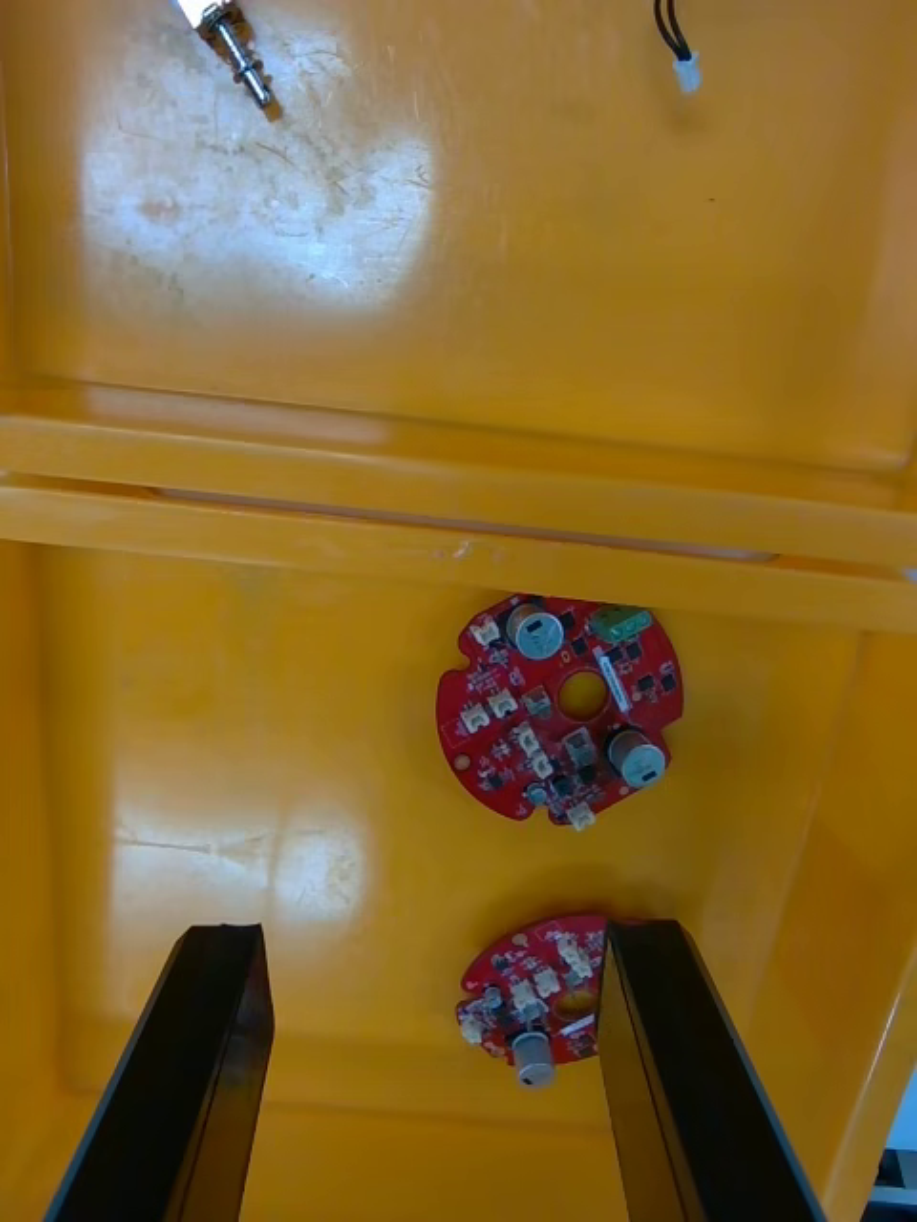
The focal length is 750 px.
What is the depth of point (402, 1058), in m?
0.33
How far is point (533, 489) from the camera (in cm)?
19.2
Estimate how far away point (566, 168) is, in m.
0.23
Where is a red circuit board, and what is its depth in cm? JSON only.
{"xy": [486, 753], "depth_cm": 26.8}
